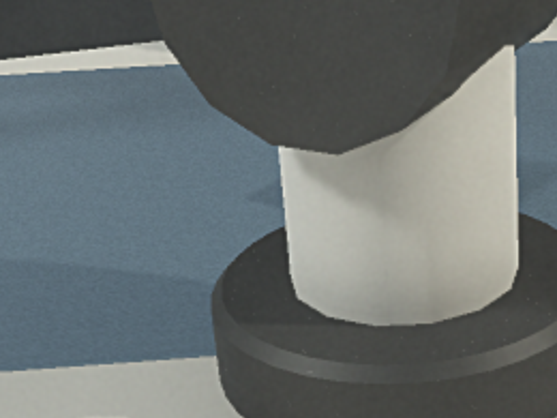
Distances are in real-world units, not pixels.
How far would I have to move to get from the spot at <271, 50> to the spot at <350, 88> in a straight line?
2.7 centimetres
At what distance from the camera does the spot at <553, 200> appear?
54.3 centimetres
How far off is the spot at <271, 50> from whoever took this picture?
34.0 centimetres
What is the distance between the spot at <553, 200> and the spot at <513, 187>, measured point to point?
16.3 centimetres
What distance separates the spot at <465, 125> from the camera?
35.7 centimetres
Quick one: depth of the spot at <292, 99>?
34.3 centimetres
Tell me the distance from the viewpoint to the spot at <350, 88>.
33.1 centimetres
For this image, determine the depth of the spot at <513, 187>.
38.9 centimetres
